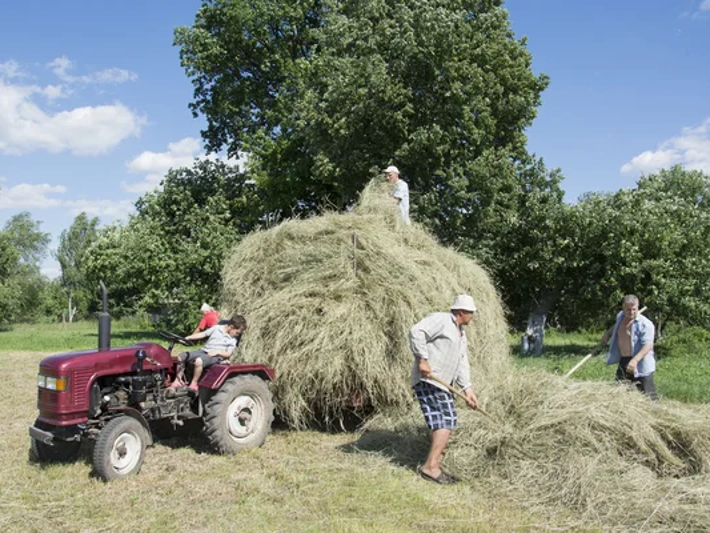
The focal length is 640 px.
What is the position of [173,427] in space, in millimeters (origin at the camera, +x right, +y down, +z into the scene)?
(-1916, 1697, 6814)

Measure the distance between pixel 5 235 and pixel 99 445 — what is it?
39.0 m

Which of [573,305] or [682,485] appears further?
[573,305]

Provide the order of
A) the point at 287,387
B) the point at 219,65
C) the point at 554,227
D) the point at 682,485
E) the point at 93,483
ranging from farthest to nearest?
the point at 219,65, the point at 554,227, the point at 287,387, the point at 93,483, the point at 682,485

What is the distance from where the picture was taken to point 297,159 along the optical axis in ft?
72.6

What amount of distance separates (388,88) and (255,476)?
43.7 ft

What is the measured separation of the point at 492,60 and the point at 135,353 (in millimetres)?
15208

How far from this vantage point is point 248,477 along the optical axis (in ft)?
18.9

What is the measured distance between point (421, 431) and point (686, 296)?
13951mm

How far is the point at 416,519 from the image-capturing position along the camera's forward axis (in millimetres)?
4696

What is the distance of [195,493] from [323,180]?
49.5 ft

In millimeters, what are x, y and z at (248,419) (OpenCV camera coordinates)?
(-1124, 1608, 6796)

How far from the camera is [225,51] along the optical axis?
77.1 ft

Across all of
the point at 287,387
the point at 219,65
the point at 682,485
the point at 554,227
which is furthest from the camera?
the point at 219,65

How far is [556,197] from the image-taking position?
20.1 metres

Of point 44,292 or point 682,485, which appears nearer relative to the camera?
point 682,485

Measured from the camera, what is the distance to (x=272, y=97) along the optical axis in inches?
981

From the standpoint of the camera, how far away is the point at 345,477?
18.6 ft

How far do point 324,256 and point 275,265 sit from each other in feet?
2.23

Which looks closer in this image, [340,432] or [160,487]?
[160,487]

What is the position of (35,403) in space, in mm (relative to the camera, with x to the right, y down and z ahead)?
(-4959, 2118, 9995)

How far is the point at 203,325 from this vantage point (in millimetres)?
8771

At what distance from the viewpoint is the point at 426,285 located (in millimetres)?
7239
